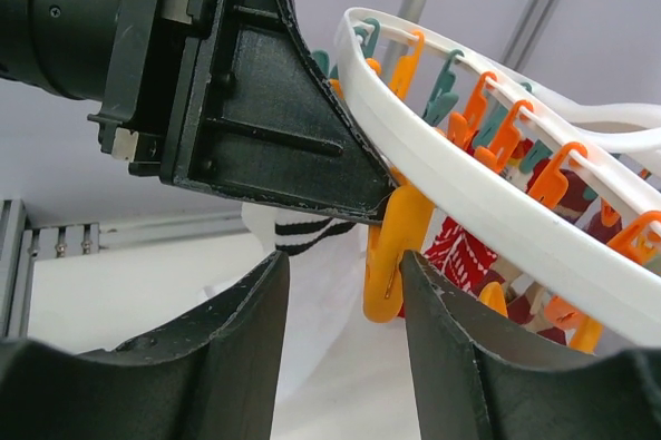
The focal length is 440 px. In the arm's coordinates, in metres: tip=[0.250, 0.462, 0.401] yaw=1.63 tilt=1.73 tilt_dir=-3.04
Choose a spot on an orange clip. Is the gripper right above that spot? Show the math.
Orange clip: pixel (548, 189)
Spot straight below the gripper: below the image
Offset right in the image ~ 0.108 m
Offset up in the image ~ 0.076 m
Image right, in the arm's axes = (cos(yaw), sin(yaw)) = (cos(1.63), sin(1.63)) = (-0.059, 0.998)
Image up, in the arm's axes = (-sin(yaw), cos(yaw)) = (-0.998, -0.059)
Move = offset right * image right + offset up * image up = 0.108 * (-0.059, 0.998) + 0.076 * (-0.998, -0.059) = (-0.082, 0.103) m
New position = tip + move = (0.250, 0.462) + (-0.082, 0.103) = (0.168, 0.565) m
Length of the move = sqrt((-0.082)**2 + 0.103**2) = 0.132 m
Lined up (within 0.02 m)? 0.132 >= 0.02, so no
